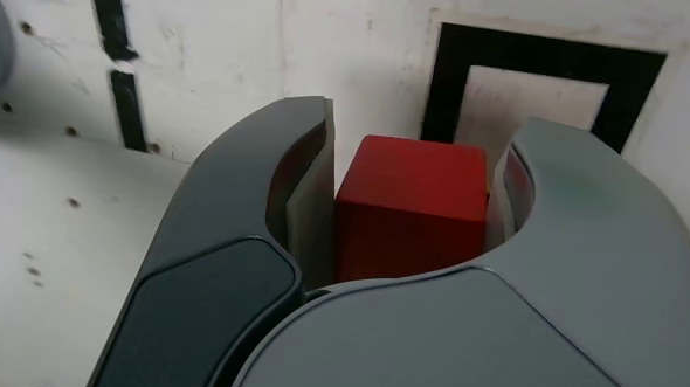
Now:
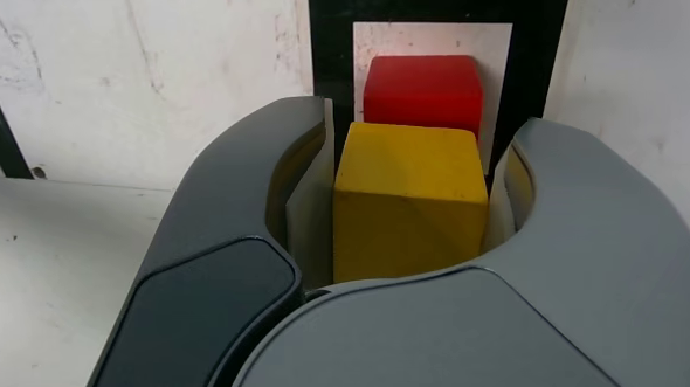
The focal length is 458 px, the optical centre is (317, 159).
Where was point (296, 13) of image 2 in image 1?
[424, 50]
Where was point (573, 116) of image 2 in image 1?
[643, 167]
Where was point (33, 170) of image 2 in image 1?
[150, 145]
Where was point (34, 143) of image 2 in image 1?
[159, 122]
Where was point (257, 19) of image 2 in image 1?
[389, 50]
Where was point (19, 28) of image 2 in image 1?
[175, 26]
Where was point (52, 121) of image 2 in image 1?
[180, 106]
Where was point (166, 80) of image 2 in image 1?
[295, 87]
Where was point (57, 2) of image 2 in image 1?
[216, 11]
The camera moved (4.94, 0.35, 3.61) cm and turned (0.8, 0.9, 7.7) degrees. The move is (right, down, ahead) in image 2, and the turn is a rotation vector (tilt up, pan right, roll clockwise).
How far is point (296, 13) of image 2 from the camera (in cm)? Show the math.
Match in image 1: (424, 50)
Lens distortion: small
Corrected for the turn = (424, 50) rotated by (-0.8, -0.9, -7.7) degrees = (401, 44)
Disparity in x = 401 - 296 = 105 px
Pixels from centre = 401 - 317 = 84 px
Depth = (focal length * move right - pixels from centre * move ahead) / disparity = (458 * 4.94 - 84 * 3.61) / 105 = (2262.52 - 303.24) / 105 = 1959.28 / 105 = 18.7 cm
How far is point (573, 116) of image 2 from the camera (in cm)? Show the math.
Match in image 1: (643, 167)
Lens distortion: small
Corrected for the turn = (643, 167) rotated by (-0.8, -0.9, -7.7) degrees = (631, 130)
Disparity in x = 631 - 573 = 58 px
Pixels from centre = 631 - 317 = 314 px
Depth = (focal length * move right - pixels from centre * move ahead) / disparity = (458 * 4.94 - 314 * 3.61) / 58 = (2262.52 - 1133.54) / 58 = 1128.98 / 58 = 19.5 cm
